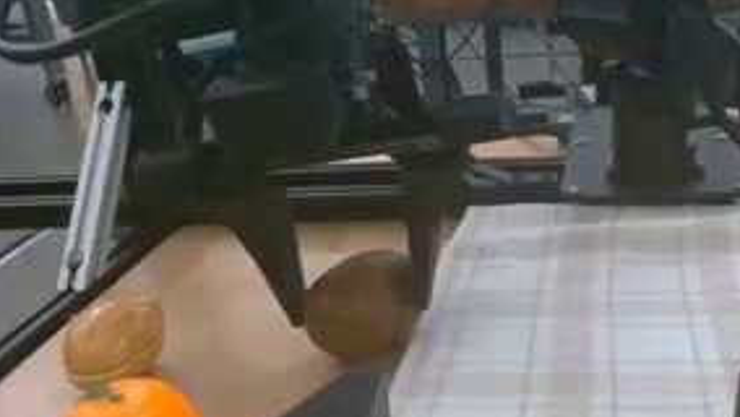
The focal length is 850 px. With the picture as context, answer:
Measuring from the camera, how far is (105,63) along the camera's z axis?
618 mm

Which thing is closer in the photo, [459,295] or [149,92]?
[459,295]

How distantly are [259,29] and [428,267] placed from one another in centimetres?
13.7

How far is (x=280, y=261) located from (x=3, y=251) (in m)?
2.64

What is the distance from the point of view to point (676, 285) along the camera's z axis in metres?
0.45

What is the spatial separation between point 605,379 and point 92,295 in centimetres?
34.0

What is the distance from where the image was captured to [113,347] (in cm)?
43.1

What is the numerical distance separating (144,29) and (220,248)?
260 millimetres

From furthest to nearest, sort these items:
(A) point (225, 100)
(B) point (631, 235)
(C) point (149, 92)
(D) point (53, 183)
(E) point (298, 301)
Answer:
(D) point (53, 183)
(C) point (149, 92)
(B) point (631, 235)
(E) point (298, 301)
(A) point (225, 100)

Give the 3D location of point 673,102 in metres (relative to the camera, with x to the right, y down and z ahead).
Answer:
(0.198, -0.069, 0.534)

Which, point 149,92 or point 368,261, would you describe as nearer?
point 368,261

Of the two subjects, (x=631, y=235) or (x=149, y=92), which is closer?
(x=631, y=235)

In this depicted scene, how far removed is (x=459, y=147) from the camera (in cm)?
39.4

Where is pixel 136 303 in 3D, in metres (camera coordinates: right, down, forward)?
(-0.118, 0.050, 0.452)

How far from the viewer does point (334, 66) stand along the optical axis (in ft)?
1.20

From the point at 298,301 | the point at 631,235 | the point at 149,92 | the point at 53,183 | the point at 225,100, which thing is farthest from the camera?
the point at 53,183

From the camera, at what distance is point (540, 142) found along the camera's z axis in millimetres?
703

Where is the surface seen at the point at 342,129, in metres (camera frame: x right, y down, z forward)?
(-0.010, -0.033, 0.363)

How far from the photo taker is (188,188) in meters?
0.41

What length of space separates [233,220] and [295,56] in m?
0.09

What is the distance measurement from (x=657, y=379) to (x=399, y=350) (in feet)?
0.43

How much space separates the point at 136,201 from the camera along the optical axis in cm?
63.0

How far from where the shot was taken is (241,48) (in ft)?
1.25
